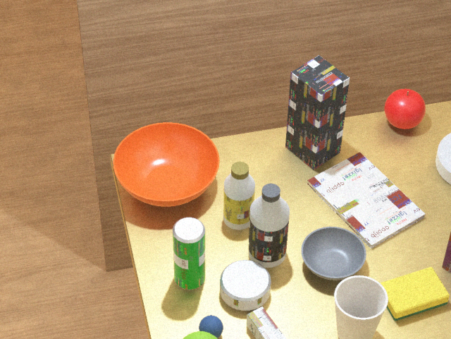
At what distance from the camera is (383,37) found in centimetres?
247.6

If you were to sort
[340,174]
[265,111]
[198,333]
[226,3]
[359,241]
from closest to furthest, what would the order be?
[198,333] → [359,241] → [340,174] → [226,3] → [265,111]

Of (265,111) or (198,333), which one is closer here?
(198,333)

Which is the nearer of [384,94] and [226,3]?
[226,3]

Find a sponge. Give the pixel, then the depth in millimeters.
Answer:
(414, 294), 1899 millimeters

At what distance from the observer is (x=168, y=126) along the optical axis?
2.11 meters

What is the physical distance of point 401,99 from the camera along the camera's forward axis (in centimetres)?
214.2

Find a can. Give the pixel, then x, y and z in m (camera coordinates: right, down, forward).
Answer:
(245, 285), at (0.033, 0.192, 1.895)

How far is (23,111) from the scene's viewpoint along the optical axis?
3.23 meters

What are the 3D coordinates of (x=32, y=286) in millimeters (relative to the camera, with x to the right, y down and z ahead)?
(-477, 288, 2829)

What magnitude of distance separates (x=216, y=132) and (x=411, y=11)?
50.4 centimetres

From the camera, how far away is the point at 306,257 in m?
1.96

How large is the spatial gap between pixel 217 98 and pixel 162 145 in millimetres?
405

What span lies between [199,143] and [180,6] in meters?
0.33

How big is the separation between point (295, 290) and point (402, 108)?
1.419 feet

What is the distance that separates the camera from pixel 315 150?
207.5 cm

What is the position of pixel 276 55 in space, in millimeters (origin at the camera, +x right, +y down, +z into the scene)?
(109, -242, 2443)

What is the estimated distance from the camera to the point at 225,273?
6.270 feet

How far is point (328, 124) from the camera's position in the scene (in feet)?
6.73
